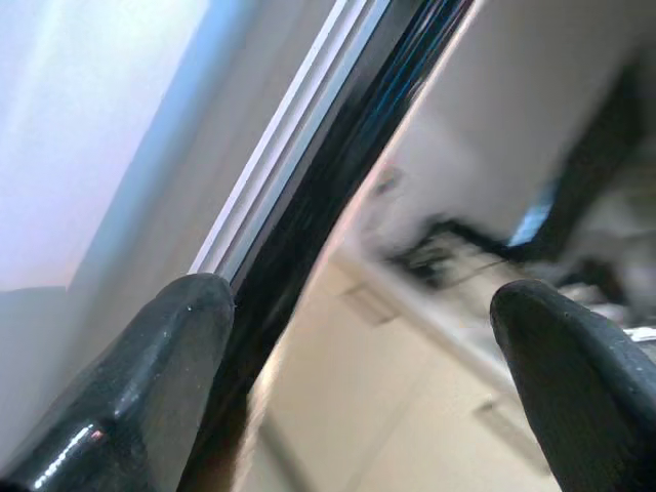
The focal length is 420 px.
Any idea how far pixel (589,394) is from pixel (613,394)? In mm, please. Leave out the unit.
6
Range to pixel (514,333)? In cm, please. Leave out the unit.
9.3
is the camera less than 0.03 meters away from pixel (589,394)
No
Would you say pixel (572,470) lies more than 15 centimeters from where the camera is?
No
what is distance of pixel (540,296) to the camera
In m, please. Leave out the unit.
0.086
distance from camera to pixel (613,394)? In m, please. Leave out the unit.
0.063
